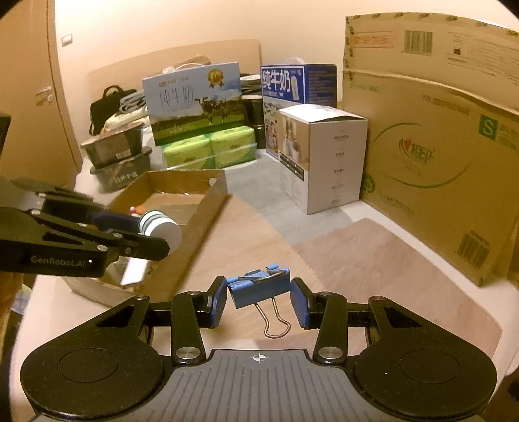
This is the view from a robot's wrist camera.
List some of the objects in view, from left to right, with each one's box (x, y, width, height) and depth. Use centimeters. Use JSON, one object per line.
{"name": "open cardboard box", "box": [64, 170, 163, 136], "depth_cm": 53.4}
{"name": "black plastic food container", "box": [81, 122, 63, 47], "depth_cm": 55.6}
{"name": "black bag", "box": [89, 85, 48, 51], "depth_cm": 119.8}
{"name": "black plastic food container", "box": [90, 146, 62, 46], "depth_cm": 60.4}
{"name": "large cardboard box", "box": [142, 62, 102, 83], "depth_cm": 57.4}
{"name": "black plastic food container", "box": [242, 95, 22, 30], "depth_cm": 68.4}
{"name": "black plastic food container", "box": [251, 125, 15, 24], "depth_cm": 70.7}
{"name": "large cardboard box", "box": [260, 64, 77, 94], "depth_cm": 51.7}
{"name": "large cardboard box", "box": [276, 104, 92, 110], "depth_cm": 39.4}

